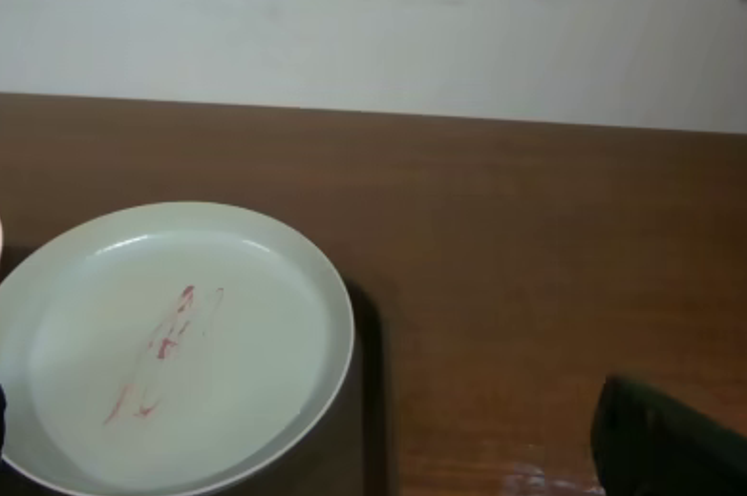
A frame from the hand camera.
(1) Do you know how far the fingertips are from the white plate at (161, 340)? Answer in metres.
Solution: 0.245
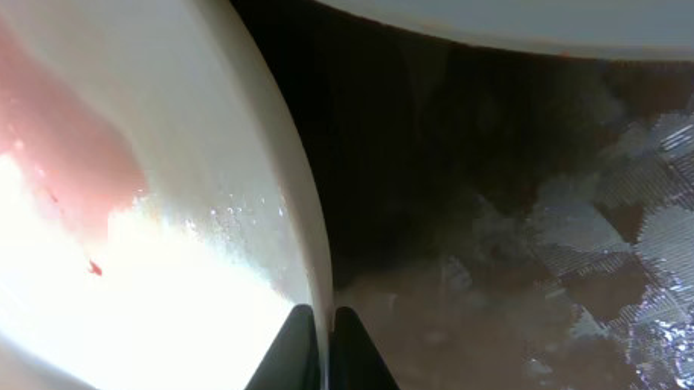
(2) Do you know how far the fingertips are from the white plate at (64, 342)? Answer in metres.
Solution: 0.110
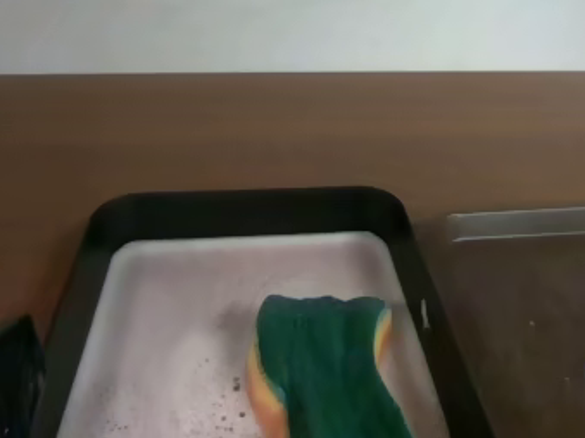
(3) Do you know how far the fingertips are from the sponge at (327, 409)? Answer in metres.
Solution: 0.156
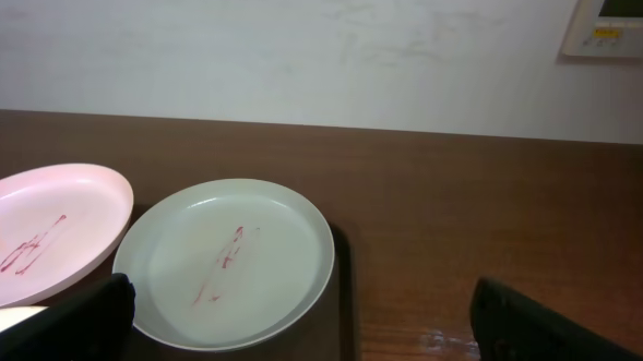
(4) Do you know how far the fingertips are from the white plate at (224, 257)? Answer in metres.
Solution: 0.245
